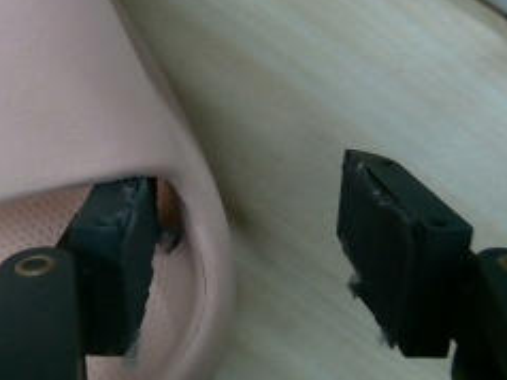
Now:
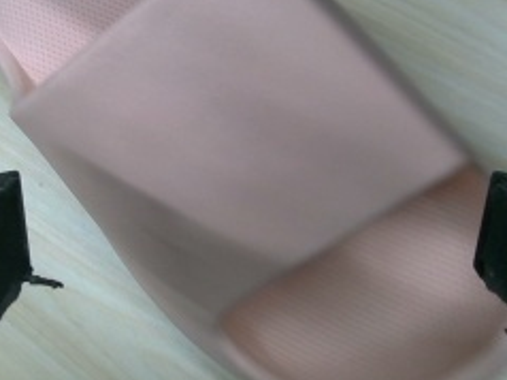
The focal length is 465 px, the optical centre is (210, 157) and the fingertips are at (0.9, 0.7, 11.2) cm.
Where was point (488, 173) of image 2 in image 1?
[340, 149]
